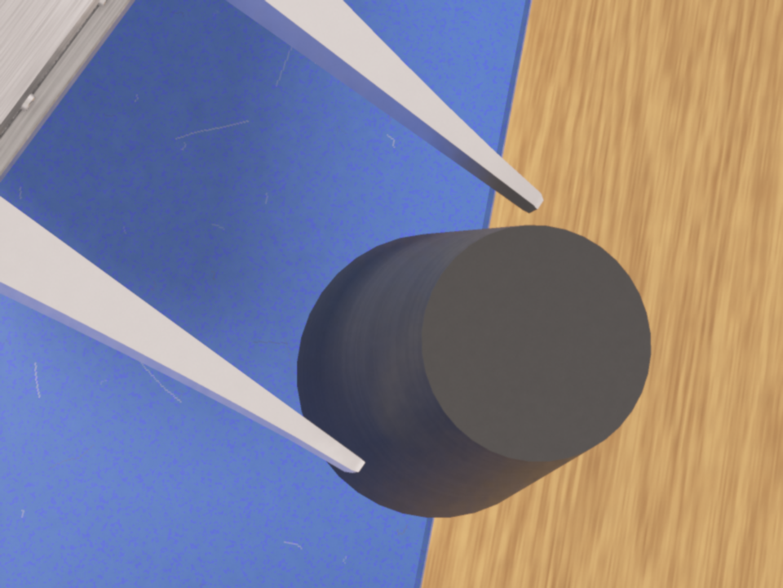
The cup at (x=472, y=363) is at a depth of 22.3 inches.
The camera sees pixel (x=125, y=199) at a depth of 34.8 inches.
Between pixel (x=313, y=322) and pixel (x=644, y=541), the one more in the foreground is pixel (x=313, y=322).
